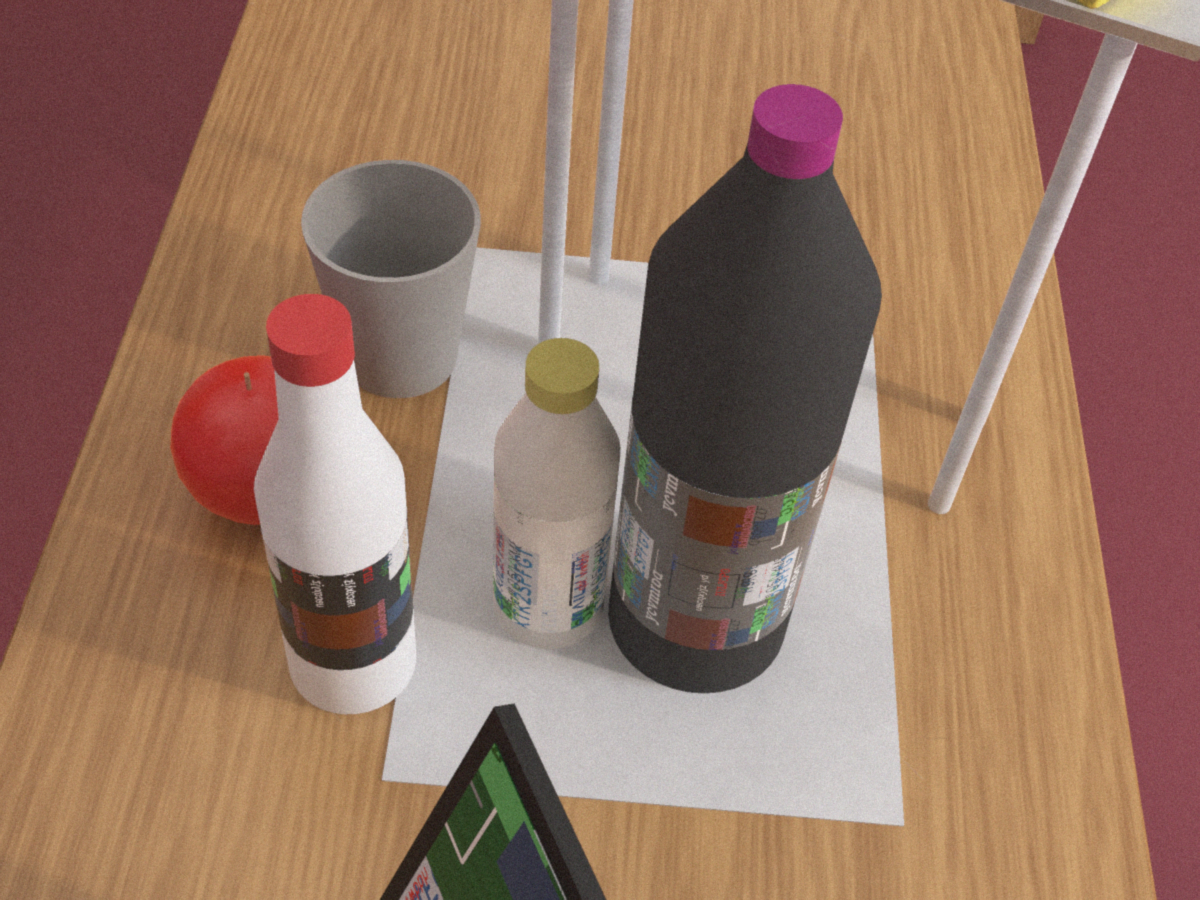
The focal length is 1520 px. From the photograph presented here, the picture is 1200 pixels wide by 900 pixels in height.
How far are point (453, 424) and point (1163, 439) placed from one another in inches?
45.59

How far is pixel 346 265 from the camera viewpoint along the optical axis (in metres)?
0.818

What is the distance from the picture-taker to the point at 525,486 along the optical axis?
639 mm

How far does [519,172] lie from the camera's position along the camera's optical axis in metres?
0.947

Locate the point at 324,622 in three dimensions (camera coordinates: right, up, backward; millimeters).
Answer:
(-116, -73, -643)

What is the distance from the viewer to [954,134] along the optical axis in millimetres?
995

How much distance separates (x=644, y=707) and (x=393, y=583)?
0.146 metres

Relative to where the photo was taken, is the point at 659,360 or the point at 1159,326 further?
the point at 1159,326

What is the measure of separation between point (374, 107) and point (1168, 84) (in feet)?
5.000

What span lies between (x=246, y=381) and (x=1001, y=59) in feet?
1.972

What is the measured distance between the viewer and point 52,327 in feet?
5.685

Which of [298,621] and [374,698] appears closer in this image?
[298,621]

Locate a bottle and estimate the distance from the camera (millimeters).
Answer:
(740, 403), 558 millimeters

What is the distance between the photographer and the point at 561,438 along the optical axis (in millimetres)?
624

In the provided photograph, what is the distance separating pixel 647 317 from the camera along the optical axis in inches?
22.49

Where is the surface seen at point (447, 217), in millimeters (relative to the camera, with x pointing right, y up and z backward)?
(-80, 123, -803)

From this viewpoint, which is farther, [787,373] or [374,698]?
[374,698]

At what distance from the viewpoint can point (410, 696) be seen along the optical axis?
2.339ft
